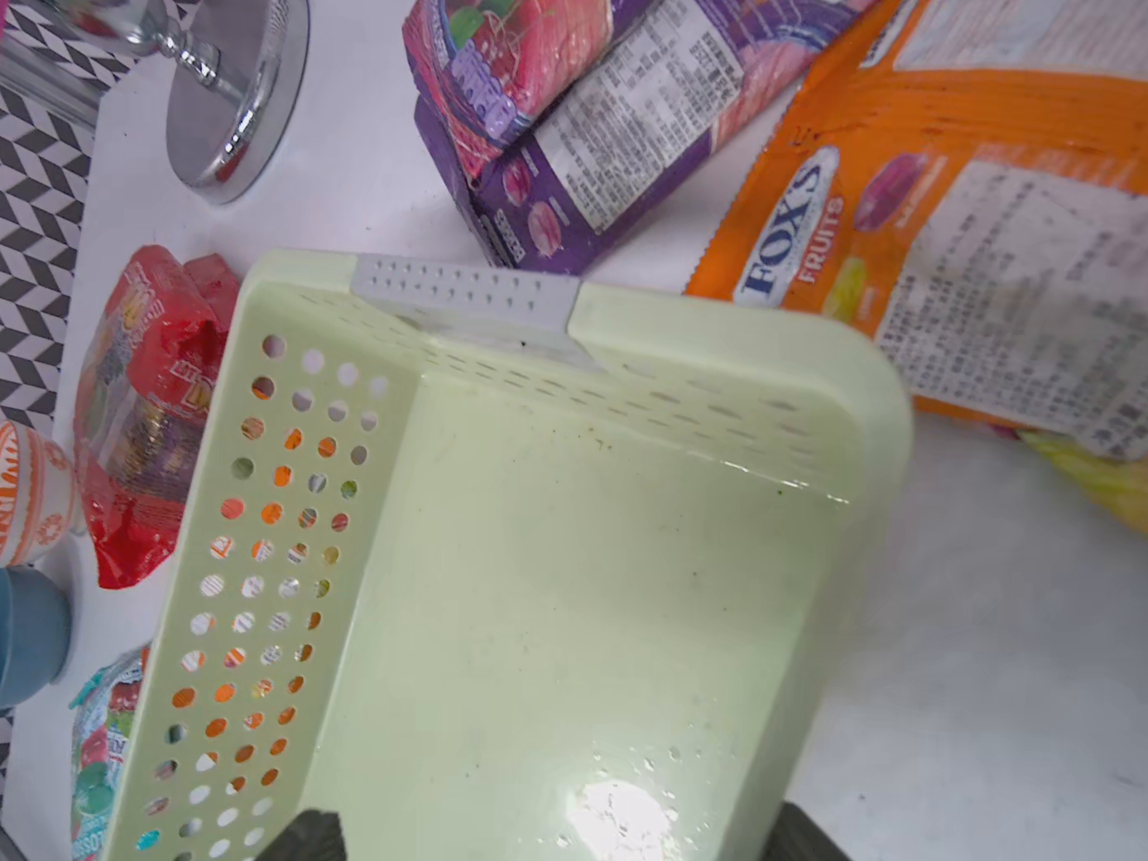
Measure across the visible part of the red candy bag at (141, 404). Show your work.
True span ≈ 21.3 cm
Edges: (99, 575), (177, 262)
Apparent span = √((177 − 99)² + (575 − 262)²) = 323 px
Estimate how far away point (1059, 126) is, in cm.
12.5
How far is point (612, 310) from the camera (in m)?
0.107
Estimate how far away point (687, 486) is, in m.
0.182
